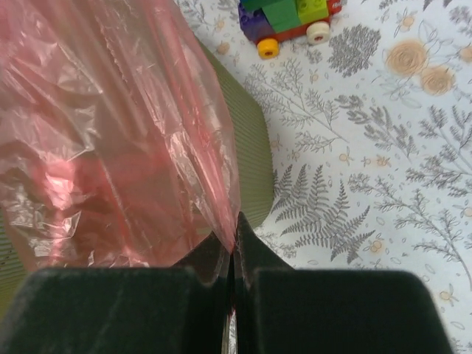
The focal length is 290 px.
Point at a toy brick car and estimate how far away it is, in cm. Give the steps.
Pixel: (269, 22)
Edge pixels: (242, 29), (329, 29)
Size in the image = 329 − 242 = 87 px
Actual size ≈ 10.3 cm
Distance = focal length × actual size / size in the image = 290 × 10.3 / 87 = 34.3 cm
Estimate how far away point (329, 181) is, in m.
0.350
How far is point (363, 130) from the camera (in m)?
0.336
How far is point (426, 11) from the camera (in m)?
0.315
